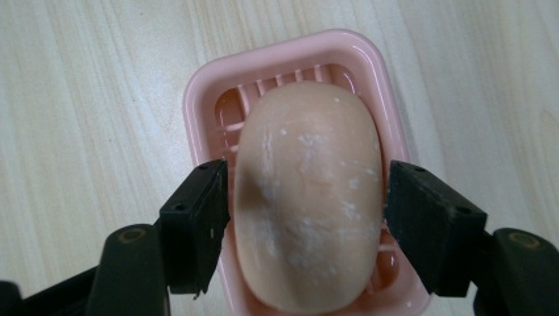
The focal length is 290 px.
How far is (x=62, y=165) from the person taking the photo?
6.22 inches

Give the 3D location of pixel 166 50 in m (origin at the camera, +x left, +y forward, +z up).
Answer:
(0.060, 0.153, 0.057)

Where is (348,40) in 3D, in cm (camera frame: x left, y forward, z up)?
(-2.8, 11.3, 4.7)

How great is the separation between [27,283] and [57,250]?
0.026 metres

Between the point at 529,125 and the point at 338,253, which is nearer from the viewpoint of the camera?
the point at 338,253

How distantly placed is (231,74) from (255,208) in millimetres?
59

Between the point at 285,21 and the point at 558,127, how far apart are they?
0.465 feet

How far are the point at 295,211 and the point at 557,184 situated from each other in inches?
5.47

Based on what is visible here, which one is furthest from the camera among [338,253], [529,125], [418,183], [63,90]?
[63,90]

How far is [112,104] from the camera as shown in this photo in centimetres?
15.6

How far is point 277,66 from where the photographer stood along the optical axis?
0.116 m

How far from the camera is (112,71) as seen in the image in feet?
0.511

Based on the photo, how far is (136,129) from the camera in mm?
155

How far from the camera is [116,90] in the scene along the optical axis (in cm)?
15.6

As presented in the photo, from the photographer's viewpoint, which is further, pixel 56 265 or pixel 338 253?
pixel 56 265

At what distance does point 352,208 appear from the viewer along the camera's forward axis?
9.8cm

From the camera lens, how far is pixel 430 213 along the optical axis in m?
0.073

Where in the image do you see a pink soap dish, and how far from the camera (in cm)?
(205,84), 11.7 cm
